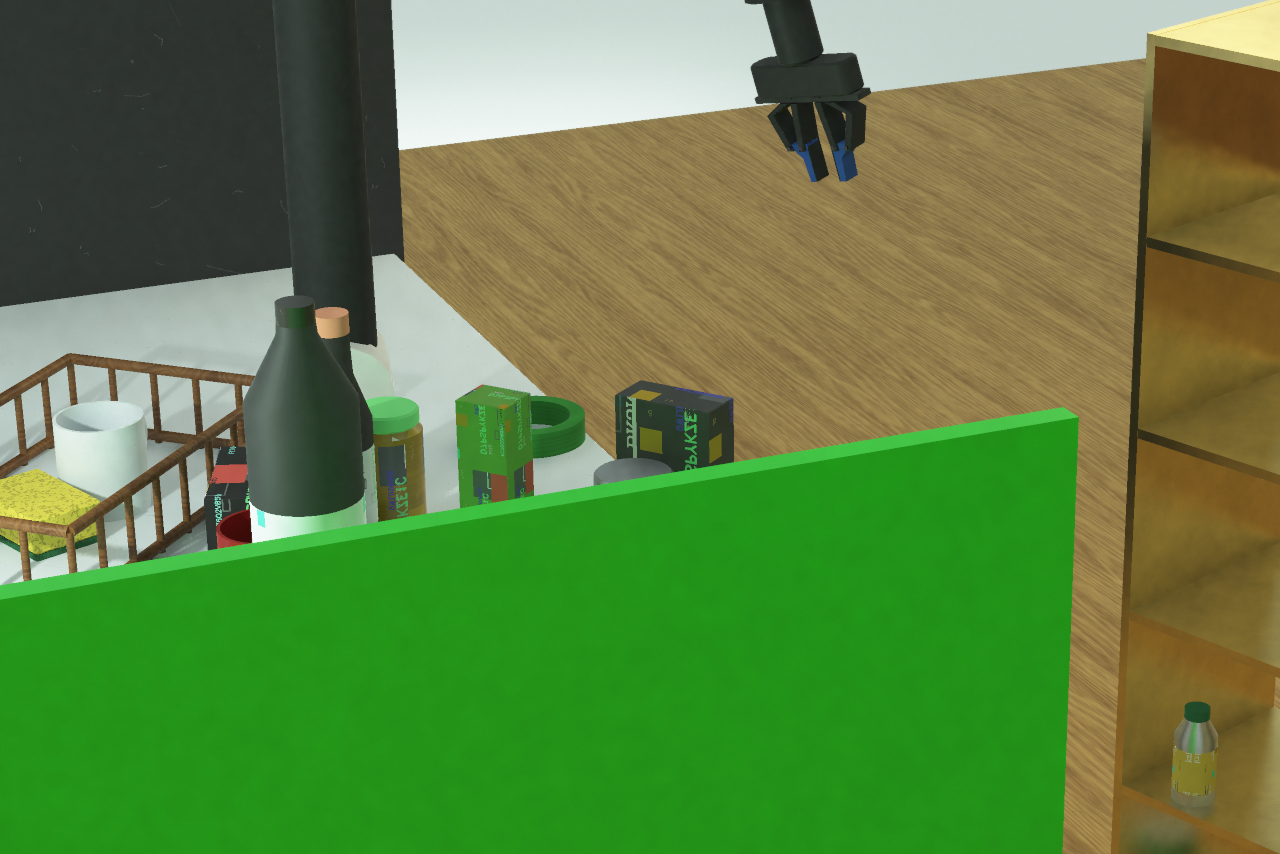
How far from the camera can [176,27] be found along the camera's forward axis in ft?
10.272

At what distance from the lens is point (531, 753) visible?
1.813 meters

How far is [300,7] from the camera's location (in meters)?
2.438

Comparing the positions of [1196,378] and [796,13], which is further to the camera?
[1196,378]

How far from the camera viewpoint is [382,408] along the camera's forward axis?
2498 mm

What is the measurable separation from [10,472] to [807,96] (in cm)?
81.5

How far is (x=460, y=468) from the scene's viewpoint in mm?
2300

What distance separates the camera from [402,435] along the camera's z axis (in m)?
2.485

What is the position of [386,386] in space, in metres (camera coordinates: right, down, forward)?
(-0.222, -0.035, 2.549)

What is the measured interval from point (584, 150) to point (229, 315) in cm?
394.6

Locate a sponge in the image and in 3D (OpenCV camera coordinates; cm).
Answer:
(44,506), at (-51.7, 6.9, 252.9)

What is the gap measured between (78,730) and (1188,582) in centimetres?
202.5

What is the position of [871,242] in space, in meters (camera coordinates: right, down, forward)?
(0.500, -0.398, 6.289)

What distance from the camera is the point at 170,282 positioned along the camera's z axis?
10.576 feet

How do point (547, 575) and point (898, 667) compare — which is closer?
point (547, 575)

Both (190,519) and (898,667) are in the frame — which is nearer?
(898,667)

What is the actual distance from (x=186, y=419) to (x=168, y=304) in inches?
14.11

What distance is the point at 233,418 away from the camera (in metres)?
2.613
